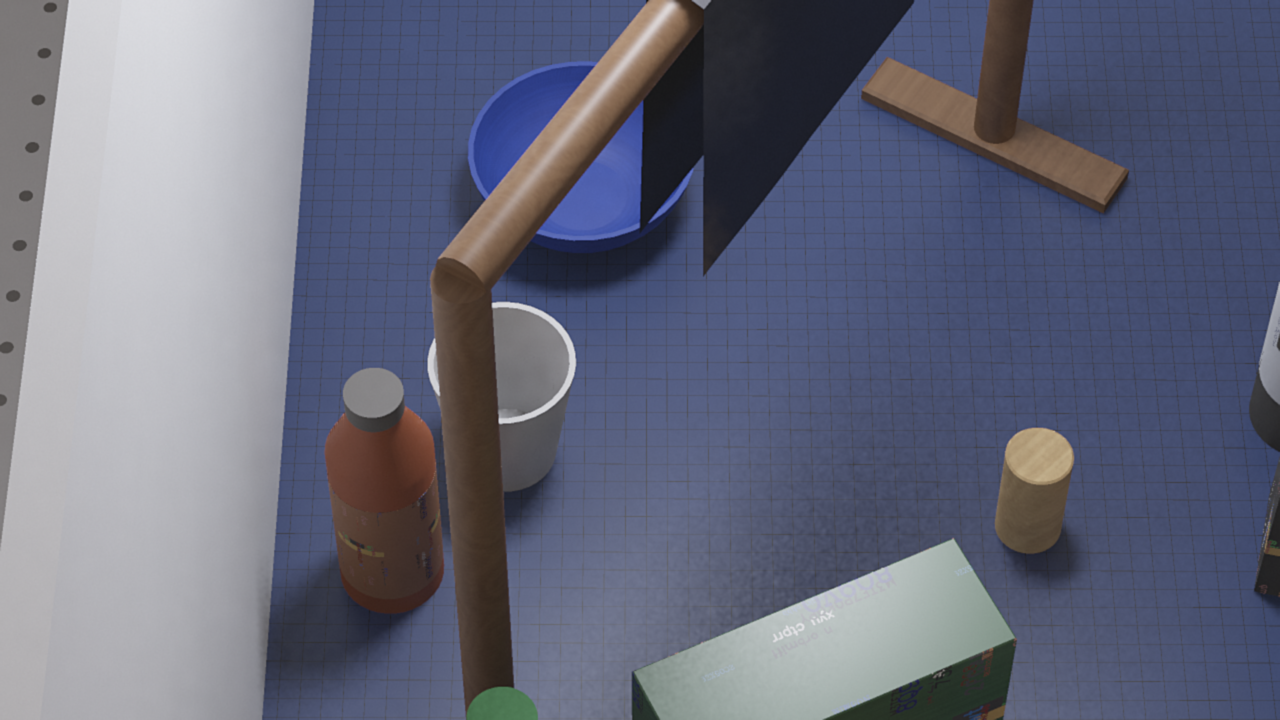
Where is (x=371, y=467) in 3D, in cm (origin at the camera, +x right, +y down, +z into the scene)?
(-13.4, 5.4, 175.9)

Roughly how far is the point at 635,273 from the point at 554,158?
0.56 metres

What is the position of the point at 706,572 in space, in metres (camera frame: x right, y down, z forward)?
(0.035, 0.113, 1.877)

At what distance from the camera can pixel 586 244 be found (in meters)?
1.95

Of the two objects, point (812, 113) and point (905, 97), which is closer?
point (812, 113)

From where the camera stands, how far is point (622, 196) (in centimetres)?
201.7

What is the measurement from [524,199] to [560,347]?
1.505 ft

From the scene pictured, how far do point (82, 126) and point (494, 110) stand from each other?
0.72m

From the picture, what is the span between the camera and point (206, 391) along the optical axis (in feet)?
5.22

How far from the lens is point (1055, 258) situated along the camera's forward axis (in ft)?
6.55

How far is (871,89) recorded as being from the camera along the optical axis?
6.734ft

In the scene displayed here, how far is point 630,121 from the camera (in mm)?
2029

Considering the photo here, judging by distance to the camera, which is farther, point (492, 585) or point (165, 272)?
point (492, 585)

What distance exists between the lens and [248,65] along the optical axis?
69.19 inches

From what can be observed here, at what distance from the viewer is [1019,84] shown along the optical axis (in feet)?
6.54

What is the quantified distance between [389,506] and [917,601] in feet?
1.03

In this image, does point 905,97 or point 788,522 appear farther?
point 905,97
